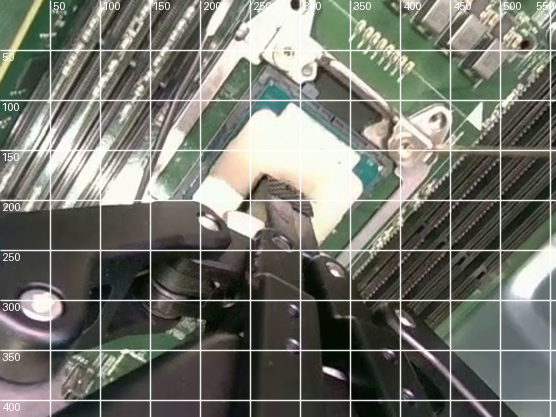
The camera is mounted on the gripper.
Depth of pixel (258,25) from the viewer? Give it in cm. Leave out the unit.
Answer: 14.5
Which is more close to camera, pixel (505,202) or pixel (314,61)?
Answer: pixel (314,61)
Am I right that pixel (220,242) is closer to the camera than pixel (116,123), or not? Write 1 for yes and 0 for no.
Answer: 1
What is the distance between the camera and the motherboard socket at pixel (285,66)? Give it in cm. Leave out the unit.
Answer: 14.6
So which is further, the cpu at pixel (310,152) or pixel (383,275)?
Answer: pixel (383,275)
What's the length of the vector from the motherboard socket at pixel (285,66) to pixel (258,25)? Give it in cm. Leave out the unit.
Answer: 1.4
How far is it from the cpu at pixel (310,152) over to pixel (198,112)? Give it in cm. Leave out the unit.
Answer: 3.6
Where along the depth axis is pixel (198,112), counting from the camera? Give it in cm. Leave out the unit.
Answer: 15.1
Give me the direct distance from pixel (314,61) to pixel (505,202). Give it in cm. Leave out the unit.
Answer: 8.2
